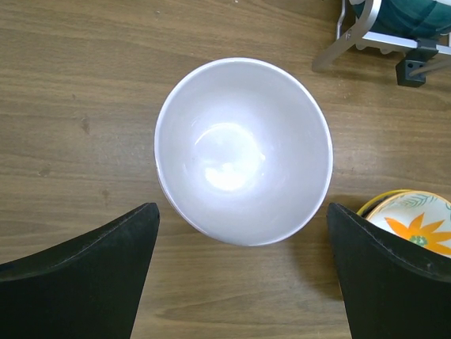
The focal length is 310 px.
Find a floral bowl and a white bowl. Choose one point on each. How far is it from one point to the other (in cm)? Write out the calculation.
Floral bowl: at (421, 217), depth ≈ 26.7 cm
White bowl: at (243, 146), depth ≈ 24.5 cm
Difference across the image ≈ 16.5 cm
Depth difference = 26.7 - 24.5 = 2.2 cm
Total distance = √(difference across the image² + depth difference²) = √(16.5² + 2.2²) = 16.6 cm
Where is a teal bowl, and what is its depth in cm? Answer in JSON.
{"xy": [421, 7], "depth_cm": 21.6}
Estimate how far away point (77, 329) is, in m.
0.083
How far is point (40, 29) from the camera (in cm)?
24.5
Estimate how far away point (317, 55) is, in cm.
29.6
